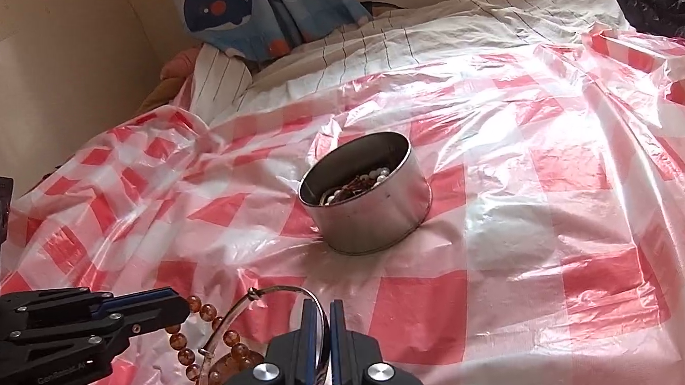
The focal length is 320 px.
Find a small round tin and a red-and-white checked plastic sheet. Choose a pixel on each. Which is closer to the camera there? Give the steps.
Small round tin: at (366, 223), depth ≈ 21.5 cm
Red-and-white checked plastic sheet: at (568, 276), depth ≈ 13.4 cm
Compare the depths: 13.4 < 21.5
Closer: red-and-white checked plastic sheet
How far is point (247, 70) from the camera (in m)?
0.83
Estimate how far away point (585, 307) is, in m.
0.12
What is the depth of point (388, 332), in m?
0.17
